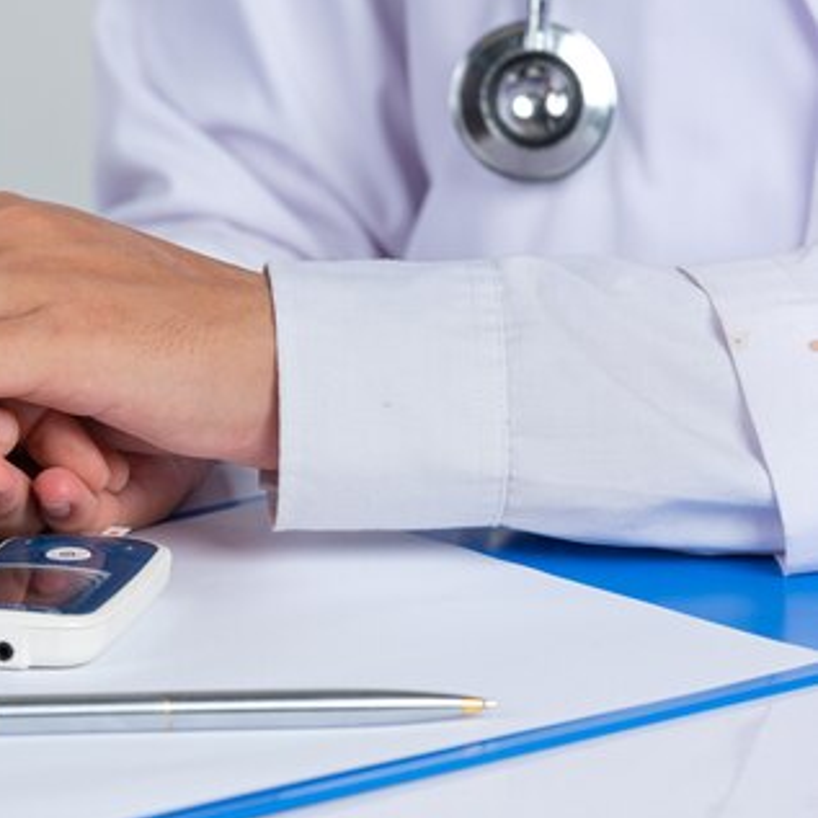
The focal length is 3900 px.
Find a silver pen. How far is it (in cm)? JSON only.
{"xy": [207, 710], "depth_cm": 89.5}
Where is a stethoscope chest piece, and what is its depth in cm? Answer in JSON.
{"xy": [532, 99], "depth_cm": 121.9}
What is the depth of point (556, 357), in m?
1.076
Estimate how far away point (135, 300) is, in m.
1.057
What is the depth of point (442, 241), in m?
1.276
